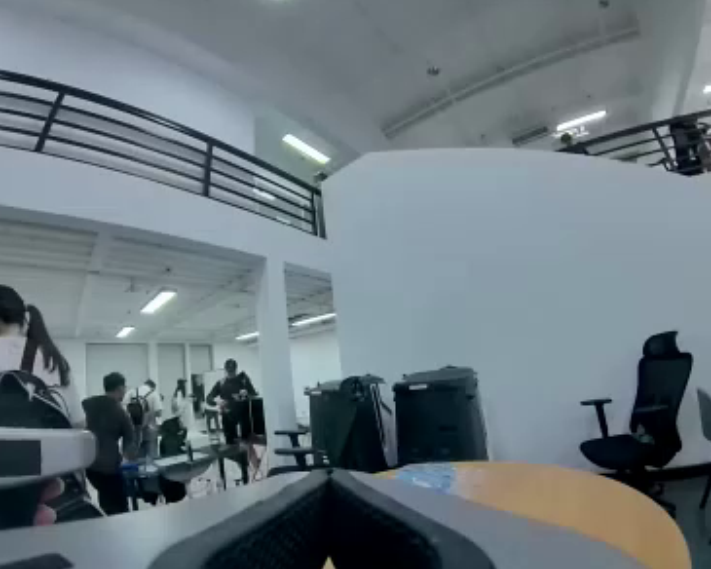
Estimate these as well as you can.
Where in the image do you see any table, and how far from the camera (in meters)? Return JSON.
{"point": [575, 517], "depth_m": 0.45}
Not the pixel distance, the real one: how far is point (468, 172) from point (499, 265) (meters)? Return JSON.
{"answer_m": 0.94}
